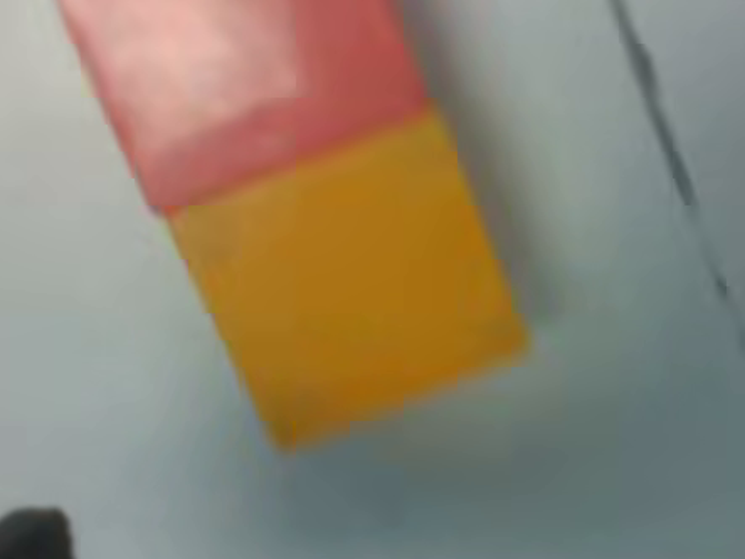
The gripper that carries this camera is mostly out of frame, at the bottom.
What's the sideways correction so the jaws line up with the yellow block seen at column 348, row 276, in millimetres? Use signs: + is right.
-11
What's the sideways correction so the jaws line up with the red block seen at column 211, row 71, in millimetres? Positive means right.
-28
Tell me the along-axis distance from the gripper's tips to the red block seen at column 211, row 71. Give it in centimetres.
2.7
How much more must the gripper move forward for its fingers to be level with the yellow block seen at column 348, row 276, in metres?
0.024
